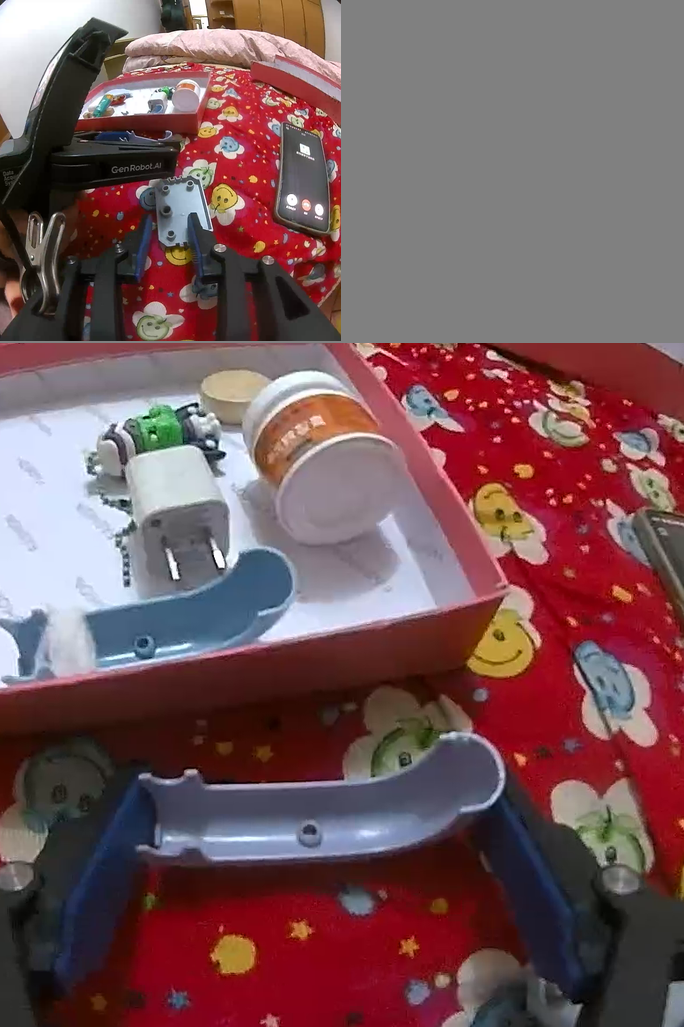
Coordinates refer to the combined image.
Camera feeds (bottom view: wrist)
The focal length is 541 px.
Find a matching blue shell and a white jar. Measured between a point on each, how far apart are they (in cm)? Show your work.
Matching blue shell: pixel (169, 626), depth ≈ 13.5 cm
White jar: pixel (328, 459), depth ≈ 14.1 cm
Offset across the image ≈ 6.1 cm
Depth offset = 14.1 - 13.5 = 0.6 cm
Total distance = √(offset across the image² + depth offset²) = √(6.1² + 0.6²) = 6.1 cm
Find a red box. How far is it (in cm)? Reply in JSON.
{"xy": [72, 723], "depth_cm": 11.5}
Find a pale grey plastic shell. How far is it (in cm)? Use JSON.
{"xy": [328, 803], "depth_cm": 11.1}
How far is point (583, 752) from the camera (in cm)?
13.4
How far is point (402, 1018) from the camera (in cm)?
9.3
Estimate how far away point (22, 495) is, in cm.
17.0
